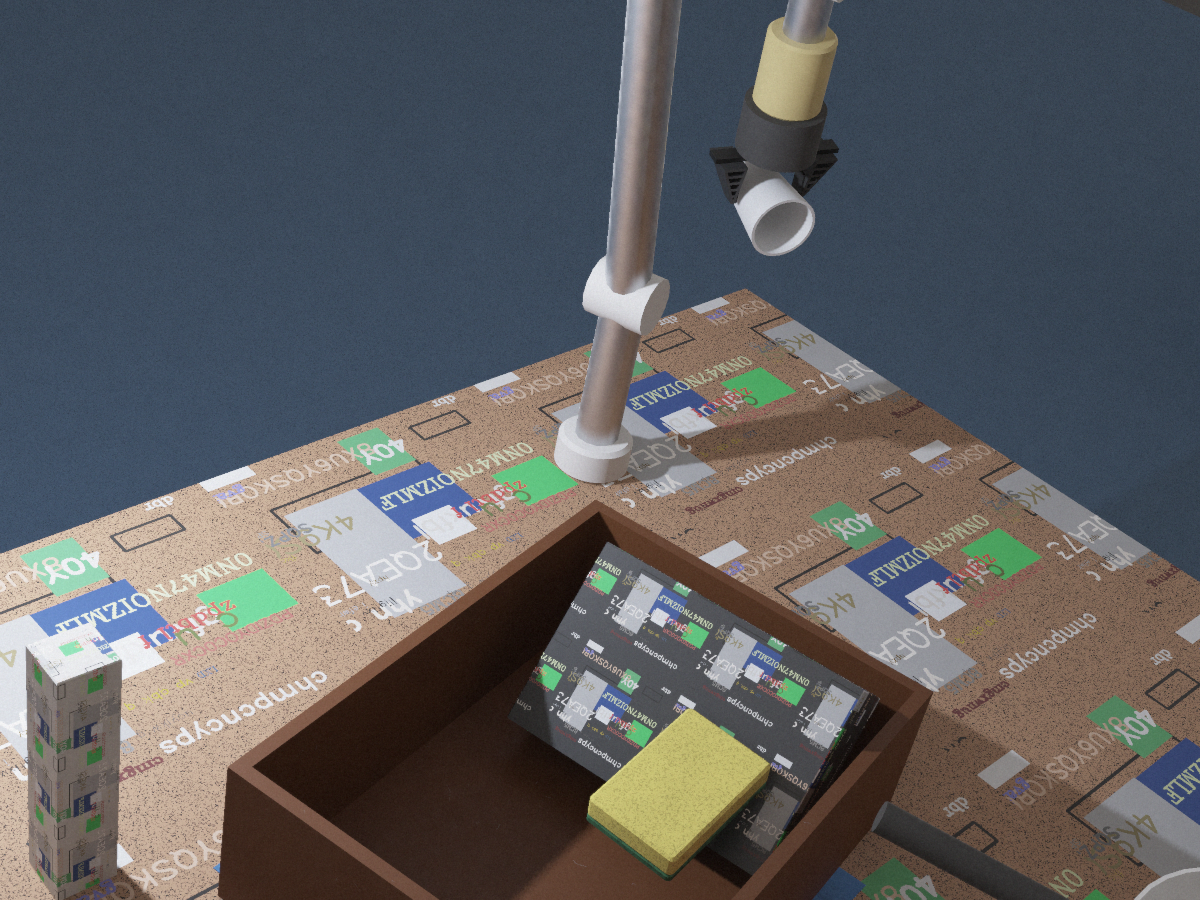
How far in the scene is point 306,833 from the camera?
1047mm

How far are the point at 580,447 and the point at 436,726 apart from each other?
1.202ft

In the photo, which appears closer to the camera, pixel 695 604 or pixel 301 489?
pixel 695 604

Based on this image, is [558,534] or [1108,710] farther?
[1108,710]

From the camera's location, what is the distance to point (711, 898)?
120.4 cm

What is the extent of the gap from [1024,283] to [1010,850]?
257.9cm

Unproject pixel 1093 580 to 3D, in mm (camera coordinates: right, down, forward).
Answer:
(454, 120, 1597)

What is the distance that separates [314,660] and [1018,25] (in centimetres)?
423.6

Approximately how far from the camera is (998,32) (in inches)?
196.16

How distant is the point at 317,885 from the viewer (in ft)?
3.49

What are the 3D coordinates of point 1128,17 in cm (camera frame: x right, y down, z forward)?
(161.2, -132.0, 530.1)

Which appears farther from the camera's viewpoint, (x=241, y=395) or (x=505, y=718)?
(x=241, y=395)

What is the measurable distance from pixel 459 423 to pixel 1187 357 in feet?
7.79

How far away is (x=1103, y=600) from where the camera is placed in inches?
62.00

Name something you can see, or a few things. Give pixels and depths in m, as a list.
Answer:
- sponge (678, 793): 1.139 m
- cup (773, 212): 1.760 m

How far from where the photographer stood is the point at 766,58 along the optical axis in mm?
1618

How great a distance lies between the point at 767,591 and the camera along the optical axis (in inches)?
59.01

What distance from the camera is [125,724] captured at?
124.4 centimetres
